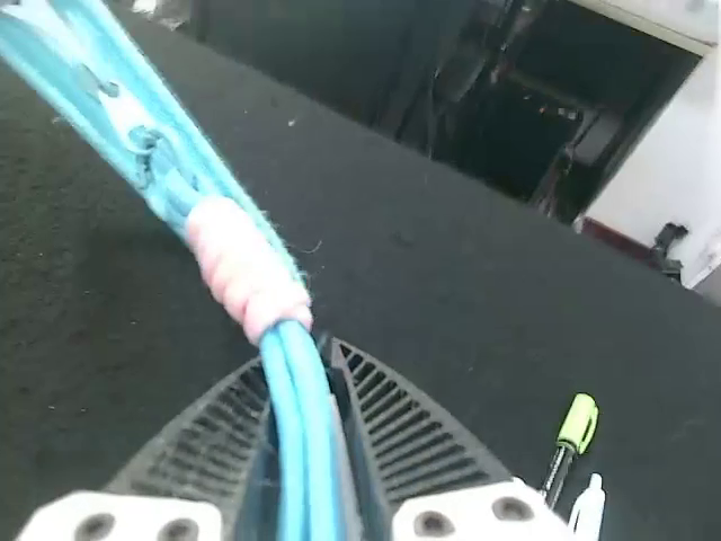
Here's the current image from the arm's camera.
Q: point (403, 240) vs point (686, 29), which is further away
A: point (686, 29)
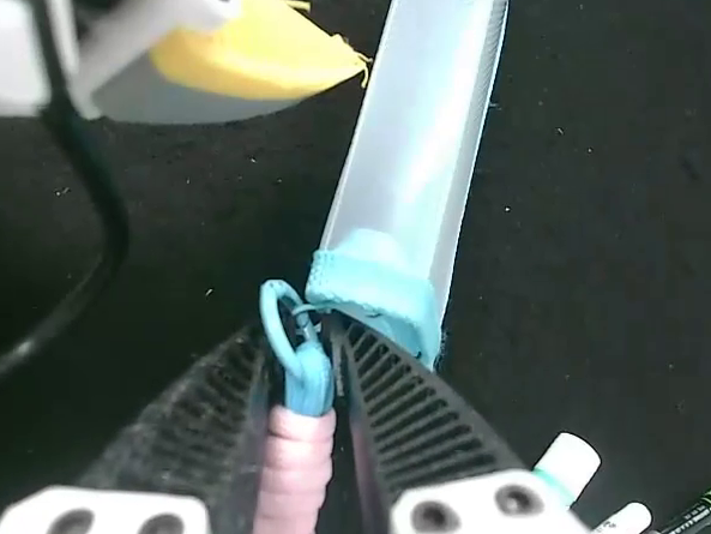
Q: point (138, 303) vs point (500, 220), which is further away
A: point (500, 220)
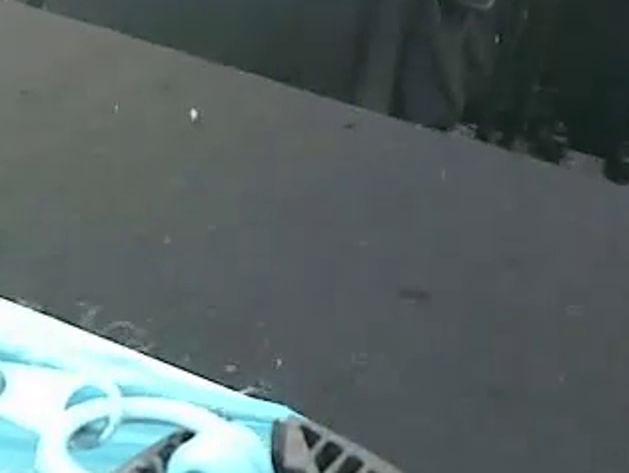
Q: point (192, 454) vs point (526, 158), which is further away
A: point (526, 158)
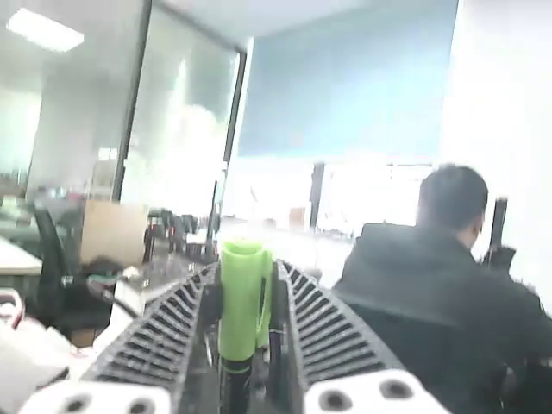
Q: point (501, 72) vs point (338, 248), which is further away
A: point (338, 248)
